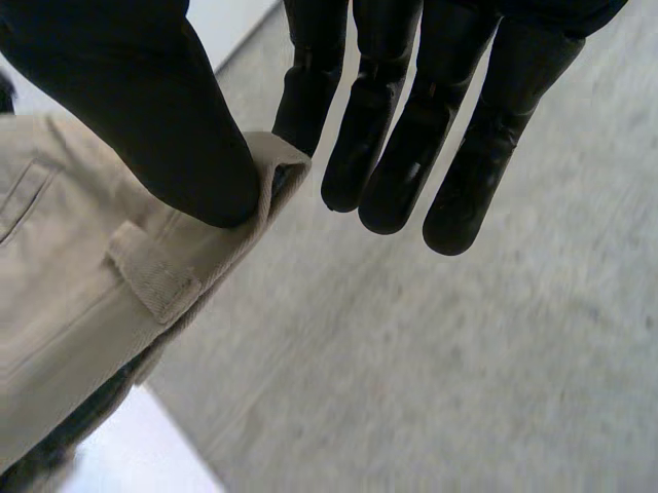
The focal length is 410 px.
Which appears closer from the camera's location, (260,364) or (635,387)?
(635,387)

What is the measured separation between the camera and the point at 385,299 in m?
0.66

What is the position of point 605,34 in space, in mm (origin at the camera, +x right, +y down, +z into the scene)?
(476, -356, 683)

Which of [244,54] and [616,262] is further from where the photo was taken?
[244,54]

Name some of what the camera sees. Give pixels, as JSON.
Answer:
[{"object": "waistband", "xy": [196, 267]}]

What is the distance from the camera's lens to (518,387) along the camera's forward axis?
1.840 ft

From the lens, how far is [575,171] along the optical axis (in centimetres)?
62.8

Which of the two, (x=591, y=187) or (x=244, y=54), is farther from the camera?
(x=244, y=54)

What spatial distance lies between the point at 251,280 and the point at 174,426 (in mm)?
280

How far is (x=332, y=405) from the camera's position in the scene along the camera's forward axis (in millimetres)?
631

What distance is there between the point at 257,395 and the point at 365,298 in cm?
24.2

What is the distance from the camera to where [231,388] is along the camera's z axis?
2.267 feet

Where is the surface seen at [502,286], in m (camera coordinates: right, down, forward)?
(0.267, 0.065, 0.609)

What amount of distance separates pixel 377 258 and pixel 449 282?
123mm

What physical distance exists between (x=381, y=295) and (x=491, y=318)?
169 millimetres

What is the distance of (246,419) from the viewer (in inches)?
26.24

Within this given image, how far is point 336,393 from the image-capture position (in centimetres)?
63.4

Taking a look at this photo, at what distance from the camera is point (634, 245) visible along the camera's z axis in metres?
0.57
